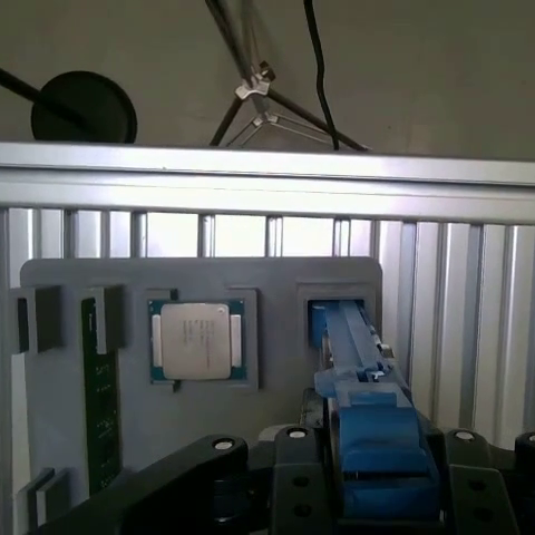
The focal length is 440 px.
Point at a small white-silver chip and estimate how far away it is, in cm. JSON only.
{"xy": [193, 328], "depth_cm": 24.1}
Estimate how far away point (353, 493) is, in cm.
10.0
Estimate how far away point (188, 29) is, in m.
1.06
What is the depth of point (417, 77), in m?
1.06
